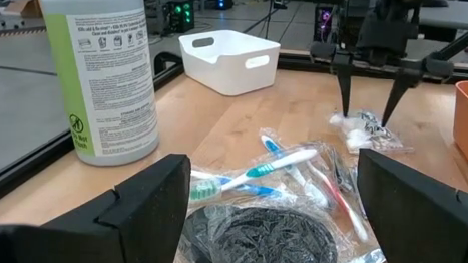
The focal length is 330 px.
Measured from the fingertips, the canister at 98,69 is 0.296 m away.
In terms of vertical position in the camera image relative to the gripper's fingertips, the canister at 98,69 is further up.
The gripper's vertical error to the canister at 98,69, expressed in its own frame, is 0.030 m down.
